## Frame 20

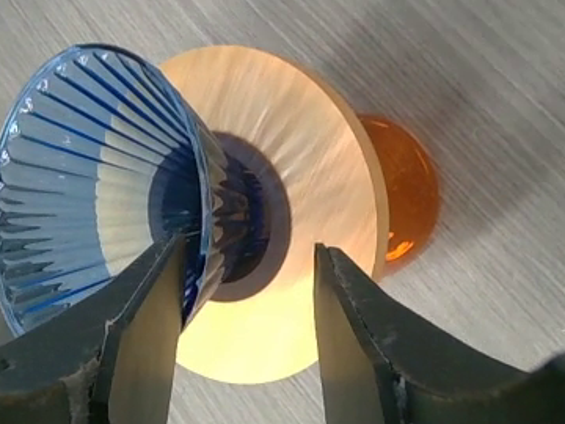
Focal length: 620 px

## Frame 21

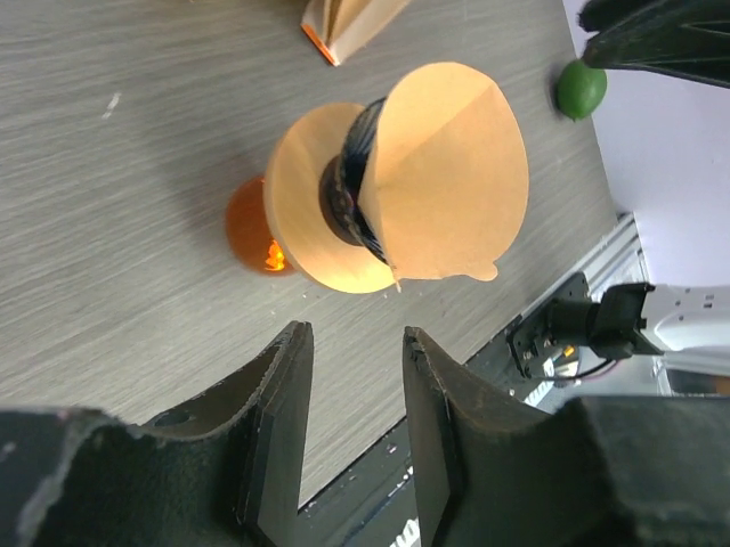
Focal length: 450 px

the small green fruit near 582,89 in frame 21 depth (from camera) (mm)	624
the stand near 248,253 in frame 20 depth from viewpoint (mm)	211
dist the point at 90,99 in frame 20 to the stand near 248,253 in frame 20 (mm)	73
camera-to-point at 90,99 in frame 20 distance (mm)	181
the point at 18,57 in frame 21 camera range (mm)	296
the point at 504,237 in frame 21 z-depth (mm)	232
